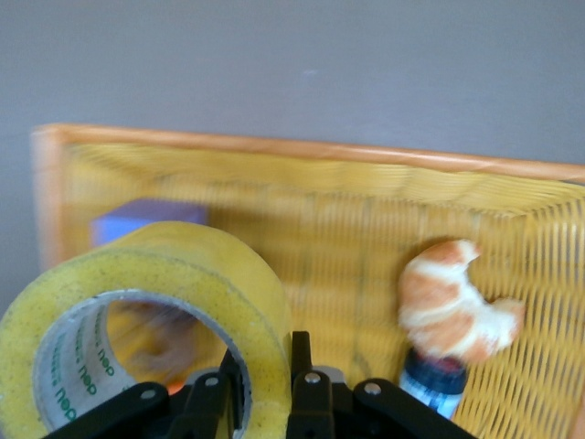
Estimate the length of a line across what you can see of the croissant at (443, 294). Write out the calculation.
True size: about 8.9 cm
Endpoints: (414, 259), (492, 354)
Size in pixels = sqrt((492 - 414)^2 + (354 - 259)^2) = 123 px
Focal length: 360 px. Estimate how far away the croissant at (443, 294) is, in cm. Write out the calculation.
Depth = focal length * true size / size in pixels = 360 * 8.9 / 123 = 26.0 cm
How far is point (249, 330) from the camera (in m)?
0.117
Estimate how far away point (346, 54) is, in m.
0.275
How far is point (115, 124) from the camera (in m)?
0.307
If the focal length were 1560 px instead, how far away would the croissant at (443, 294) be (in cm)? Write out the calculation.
Depth = focal length * true size / size in pixels = 1560 * 8.9 / 123 = 112.9 cm
